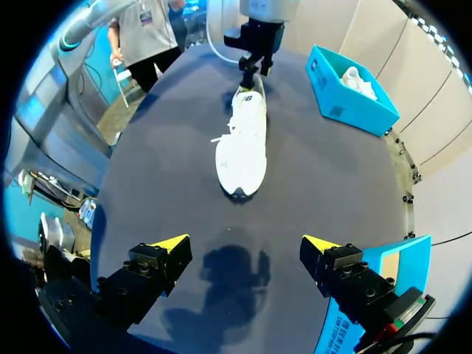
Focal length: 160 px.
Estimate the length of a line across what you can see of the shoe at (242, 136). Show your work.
True size ≈ 8.7 cm
Opposite edges: (221, 137), (265, 136)
Size in the image = √((265 − 221)² + (137 − 136)²) = 44 px
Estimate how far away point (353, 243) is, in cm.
29.5
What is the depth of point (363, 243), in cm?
29.4
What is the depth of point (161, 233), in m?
0.284
